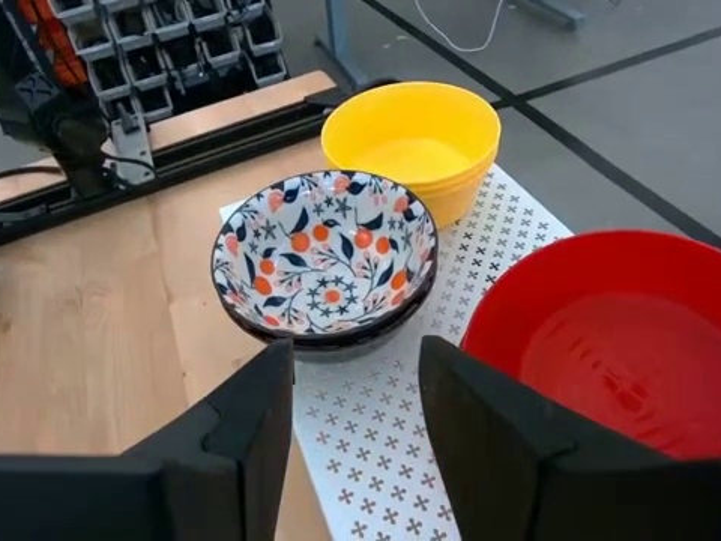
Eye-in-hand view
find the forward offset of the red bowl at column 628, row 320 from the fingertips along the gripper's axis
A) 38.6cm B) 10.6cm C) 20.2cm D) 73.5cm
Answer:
B
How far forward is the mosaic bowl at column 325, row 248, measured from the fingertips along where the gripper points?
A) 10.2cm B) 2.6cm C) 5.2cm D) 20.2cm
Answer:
D
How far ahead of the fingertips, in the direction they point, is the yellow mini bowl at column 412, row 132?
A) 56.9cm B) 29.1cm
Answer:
B
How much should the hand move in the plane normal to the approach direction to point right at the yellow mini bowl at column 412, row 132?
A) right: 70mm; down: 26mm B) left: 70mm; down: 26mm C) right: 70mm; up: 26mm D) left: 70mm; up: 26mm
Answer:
C
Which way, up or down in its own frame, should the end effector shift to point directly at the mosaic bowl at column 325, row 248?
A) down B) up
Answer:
A
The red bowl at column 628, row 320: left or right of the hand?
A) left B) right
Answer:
B
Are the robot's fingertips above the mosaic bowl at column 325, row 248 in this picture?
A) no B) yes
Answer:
A
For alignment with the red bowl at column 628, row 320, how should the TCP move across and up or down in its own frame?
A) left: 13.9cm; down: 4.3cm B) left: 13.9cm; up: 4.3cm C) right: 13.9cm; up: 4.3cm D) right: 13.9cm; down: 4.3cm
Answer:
D
